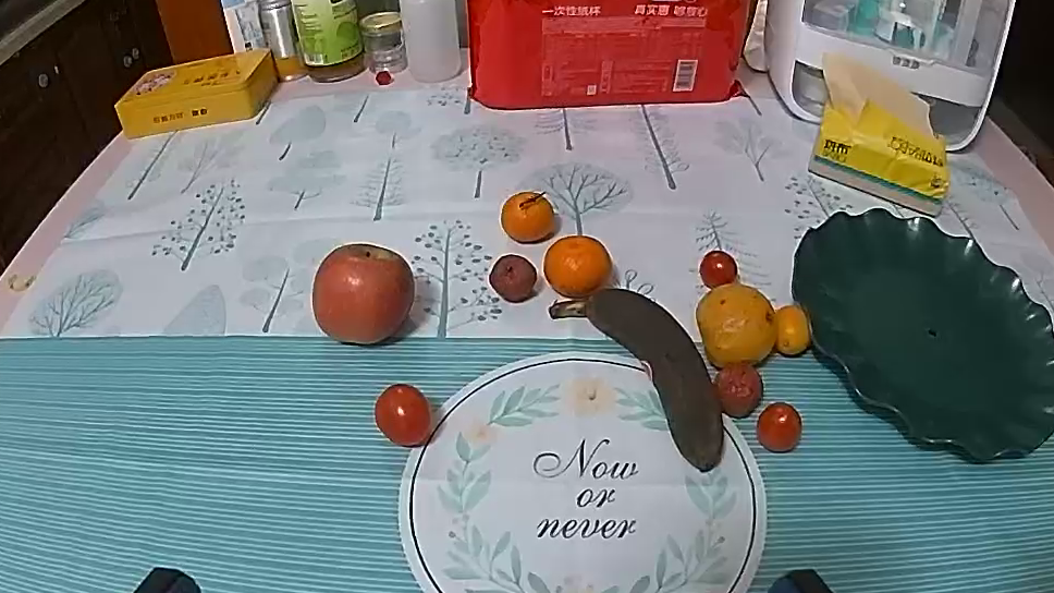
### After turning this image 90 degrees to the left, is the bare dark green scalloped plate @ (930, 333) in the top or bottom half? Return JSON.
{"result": "top"}

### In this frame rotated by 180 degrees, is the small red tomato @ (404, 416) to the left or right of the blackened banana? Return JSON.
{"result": "right"}

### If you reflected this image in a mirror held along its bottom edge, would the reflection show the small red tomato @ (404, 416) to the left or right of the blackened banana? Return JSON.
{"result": "left"}

